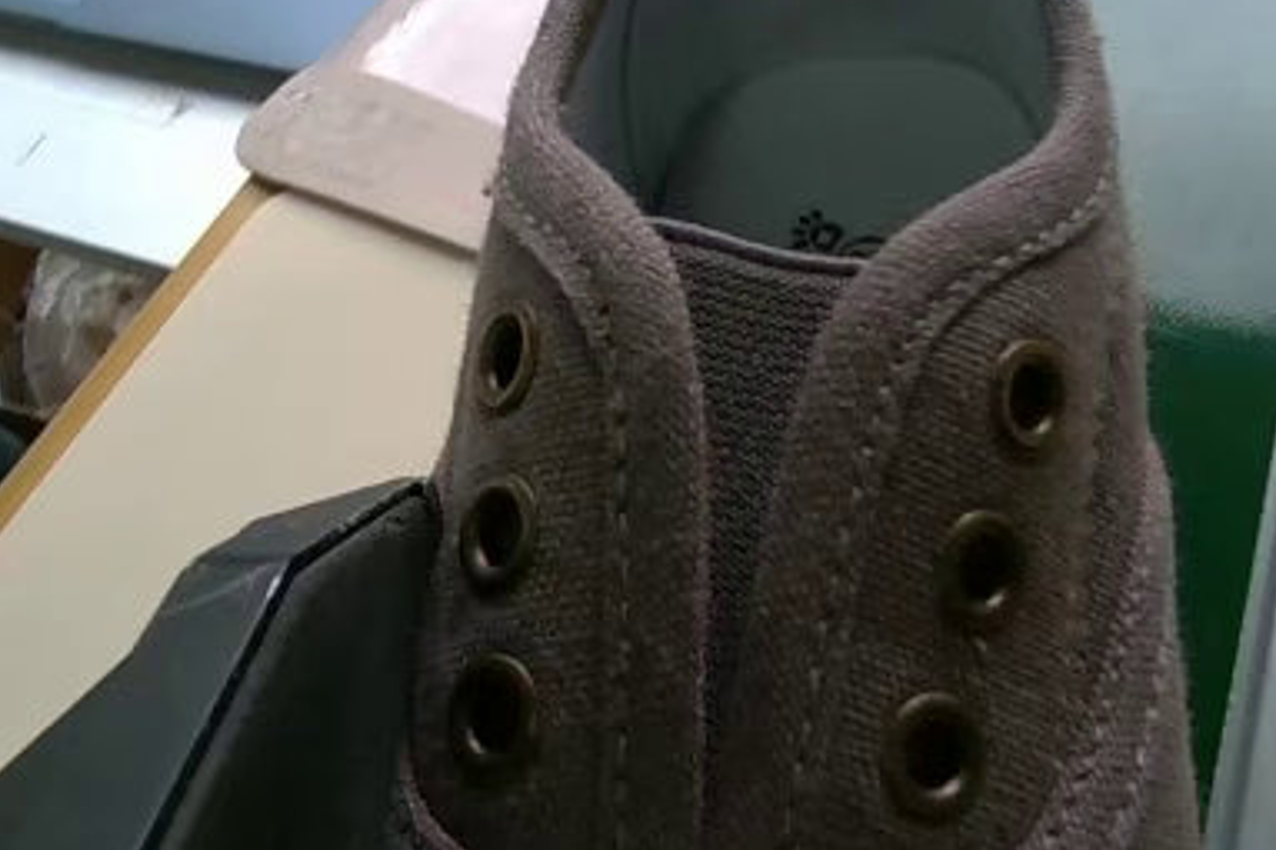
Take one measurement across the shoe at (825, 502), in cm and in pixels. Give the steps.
Real size ≈ 5.3 cm
Edges: (455, 427), (1170, 572)
Size in the image = √((1170 - 455)² + (572 - 427)²) = 730 px
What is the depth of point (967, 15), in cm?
12.6
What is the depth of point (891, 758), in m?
0.084
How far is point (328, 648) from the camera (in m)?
0.081
